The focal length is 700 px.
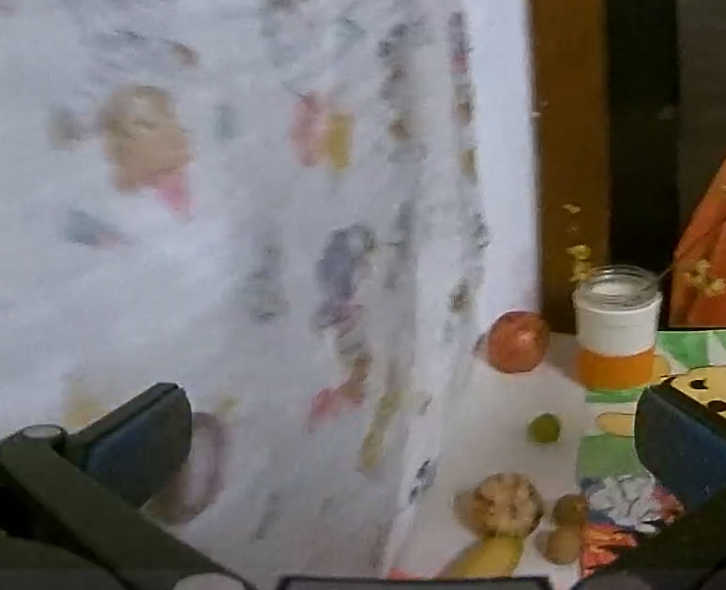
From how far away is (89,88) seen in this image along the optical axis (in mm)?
155

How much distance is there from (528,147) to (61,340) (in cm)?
63.0

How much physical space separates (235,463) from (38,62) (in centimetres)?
13.5

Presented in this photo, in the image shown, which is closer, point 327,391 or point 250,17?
point 250,17

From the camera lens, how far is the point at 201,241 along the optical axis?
0.635ft

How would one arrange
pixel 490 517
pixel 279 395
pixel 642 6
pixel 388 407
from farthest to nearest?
pixel 642 6 > pixel 490 517 > pixel 388 407 > pixel 279 395

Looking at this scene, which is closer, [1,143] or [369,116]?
[1,143]

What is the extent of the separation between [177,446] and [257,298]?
3.87 inches

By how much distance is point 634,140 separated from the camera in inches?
34.24

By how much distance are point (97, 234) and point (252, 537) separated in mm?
125

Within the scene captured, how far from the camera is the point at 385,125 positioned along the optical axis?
0.334 metres

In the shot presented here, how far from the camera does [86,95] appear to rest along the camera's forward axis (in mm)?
154

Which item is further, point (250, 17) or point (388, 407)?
point (388, 407)

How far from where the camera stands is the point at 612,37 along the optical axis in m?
0.828

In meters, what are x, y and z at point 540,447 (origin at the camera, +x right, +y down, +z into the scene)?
(0.155, 0.137, 0.593)

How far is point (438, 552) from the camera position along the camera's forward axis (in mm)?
481

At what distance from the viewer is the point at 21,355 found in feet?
0.461

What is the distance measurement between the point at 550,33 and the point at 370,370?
468mm

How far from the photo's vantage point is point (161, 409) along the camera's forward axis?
126mm

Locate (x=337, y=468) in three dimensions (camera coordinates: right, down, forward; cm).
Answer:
(-1.2, 7.7, 30.4)

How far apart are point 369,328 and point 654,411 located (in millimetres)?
216

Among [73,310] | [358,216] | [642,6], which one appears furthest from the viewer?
[642,6]

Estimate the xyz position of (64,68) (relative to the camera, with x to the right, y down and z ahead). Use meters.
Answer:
(-0.071, -0.051, 0.147)
